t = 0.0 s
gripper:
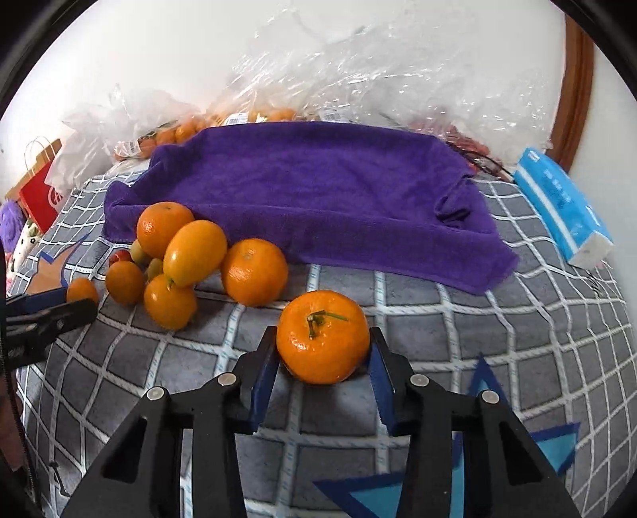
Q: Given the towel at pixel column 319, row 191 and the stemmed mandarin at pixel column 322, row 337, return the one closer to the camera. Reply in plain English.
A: The stemmed mandarin is closer.
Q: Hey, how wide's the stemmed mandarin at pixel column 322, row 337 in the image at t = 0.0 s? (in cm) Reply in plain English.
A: It's about 3.9 cm across.
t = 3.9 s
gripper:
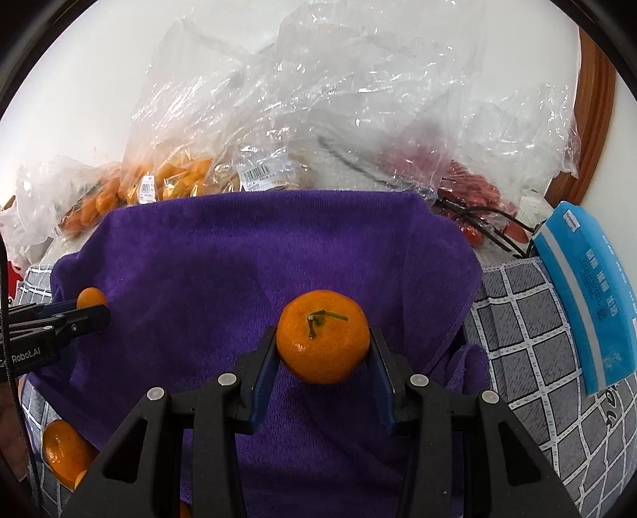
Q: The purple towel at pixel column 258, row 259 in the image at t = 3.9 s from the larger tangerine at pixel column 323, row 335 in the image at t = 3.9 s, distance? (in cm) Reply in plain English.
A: Looks like 10.7 cm.
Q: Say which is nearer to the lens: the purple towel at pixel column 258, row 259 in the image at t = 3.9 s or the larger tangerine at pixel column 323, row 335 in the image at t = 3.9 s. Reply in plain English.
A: That's the larger tangerine.
